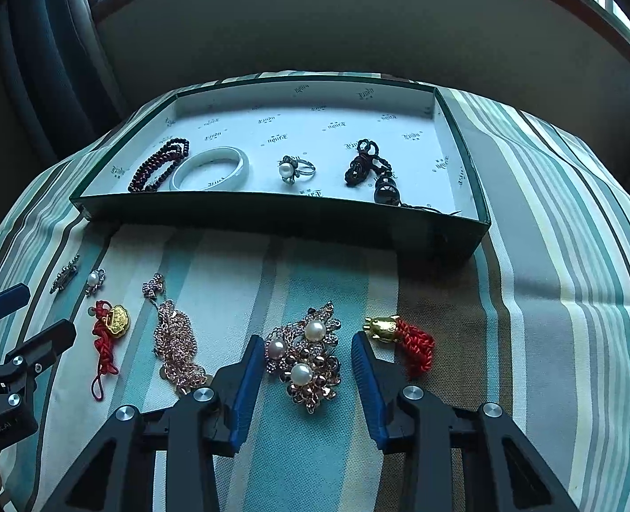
The surface at column 471, row 415 lies at roughly 66 millimeters from the camera.
Between the surface at column 481, row 139 and the surface at column 409, row 463, the object deeper in the scene is the surface at column 481, row 139.
The z-distance from the camera to the pearl brooch at column 307, row 359 is 109 millimeters.
